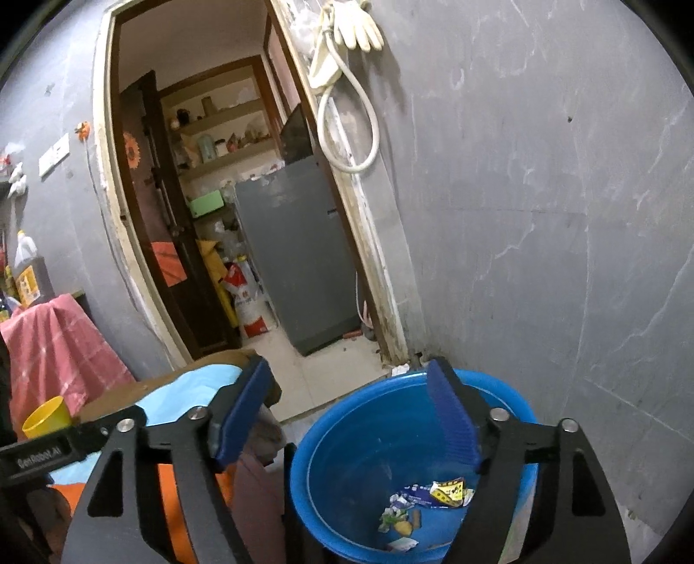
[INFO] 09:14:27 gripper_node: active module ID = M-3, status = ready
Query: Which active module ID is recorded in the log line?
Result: M-3
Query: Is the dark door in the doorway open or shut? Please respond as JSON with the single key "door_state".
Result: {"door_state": "open"}
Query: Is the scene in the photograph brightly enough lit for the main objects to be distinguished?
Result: Yes, adequately lit
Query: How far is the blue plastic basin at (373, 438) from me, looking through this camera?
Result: ~0.359 meters
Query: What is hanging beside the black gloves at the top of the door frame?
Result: The gloves are not black but whitish, and a pale looped hose hangs beside them.
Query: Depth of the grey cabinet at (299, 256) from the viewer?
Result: ~1.143 meters
